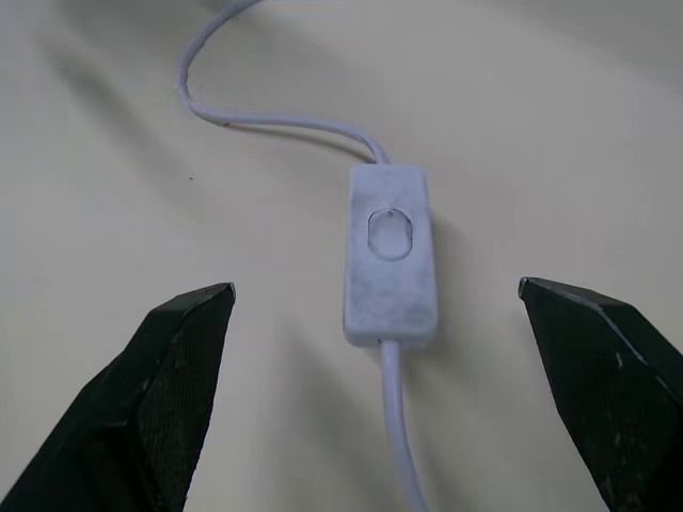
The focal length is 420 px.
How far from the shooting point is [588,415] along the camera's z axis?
0.242 feet

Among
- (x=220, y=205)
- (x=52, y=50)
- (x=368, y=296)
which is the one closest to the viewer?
(x=368, y=296)

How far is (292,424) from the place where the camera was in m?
0.122

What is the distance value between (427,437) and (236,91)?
0.173 meters

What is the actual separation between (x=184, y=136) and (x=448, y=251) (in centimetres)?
13.1

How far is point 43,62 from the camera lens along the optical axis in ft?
0.752

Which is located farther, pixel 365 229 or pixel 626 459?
pixel 365 229

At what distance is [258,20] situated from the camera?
22.6cm

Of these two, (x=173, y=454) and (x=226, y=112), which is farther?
(x=226, y=112)

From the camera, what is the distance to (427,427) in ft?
0.385

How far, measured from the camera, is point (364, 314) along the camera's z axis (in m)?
0.106

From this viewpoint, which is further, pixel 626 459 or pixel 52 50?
pixel 52 50

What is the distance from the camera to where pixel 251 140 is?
7.34 inches

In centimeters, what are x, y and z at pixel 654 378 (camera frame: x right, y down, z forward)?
(4.5, 1.8, 6.0)

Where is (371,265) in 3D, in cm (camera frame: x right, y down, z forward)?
(0.9, 0.3, 11.3)

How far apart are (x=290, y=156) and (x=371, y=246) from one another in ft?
0.263

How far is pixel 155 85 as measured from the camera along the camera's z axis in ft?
0.690

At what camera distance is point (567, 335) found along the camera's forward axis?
81 millimetres

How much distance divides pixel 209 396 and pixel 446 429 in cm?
6.7

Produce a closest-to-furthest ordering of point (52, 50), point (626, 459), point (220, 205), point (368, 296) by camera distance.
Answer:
point (626, 459) < point (368, 296) < point (220, 205) < point (52, 50)

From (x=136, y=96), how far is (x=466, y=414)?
207 millimetres

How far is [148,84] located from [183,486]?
0.202m

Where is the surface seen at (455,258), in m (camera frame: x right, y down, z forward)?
(0.039, 0.001, 0.139)
